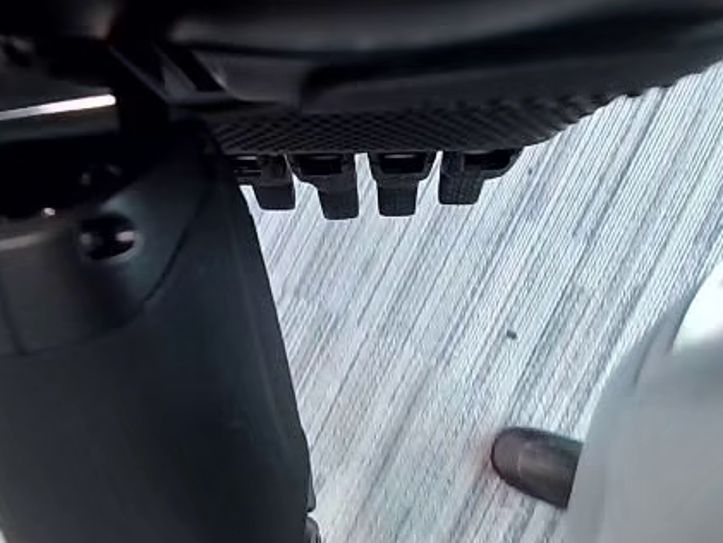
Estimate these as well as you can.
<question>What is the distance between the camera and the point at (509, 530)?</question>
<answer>Roughly 551 mm</answer>
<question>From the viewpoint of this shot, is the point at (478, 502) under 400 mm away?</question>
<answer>Nope</answer>
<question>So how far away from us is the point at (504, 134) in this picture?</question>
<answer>Roughly 74 mm</answer>
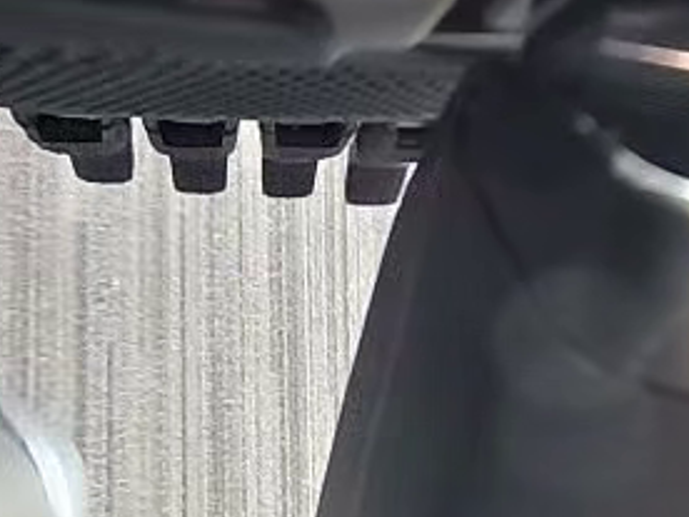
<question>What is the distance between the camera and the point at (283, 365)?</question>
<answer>Roughly 744 mm</answer>
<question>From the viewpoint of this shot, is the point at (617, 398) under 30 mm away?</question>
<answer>Nope</answer>
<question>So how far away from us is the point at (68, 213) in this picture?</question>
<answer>Roughly 631 mm</answer>
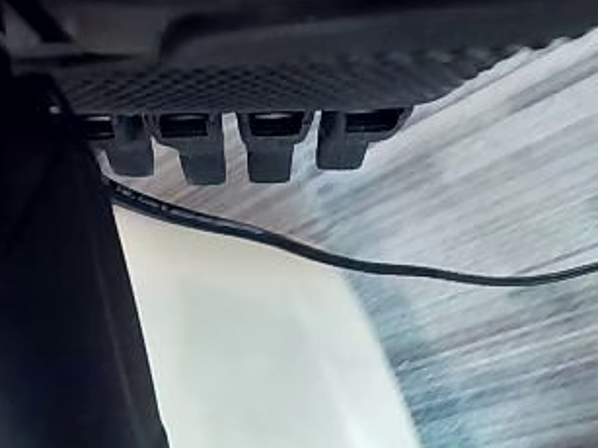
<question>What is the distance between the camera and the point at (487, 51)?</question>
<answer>Roughly 66 mm</answer>
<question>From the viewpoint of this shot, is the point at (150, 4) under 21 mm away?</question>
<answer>Nope</answer>
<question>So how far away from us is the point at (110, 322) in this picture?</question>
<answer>Roughly 62 mm</answer>
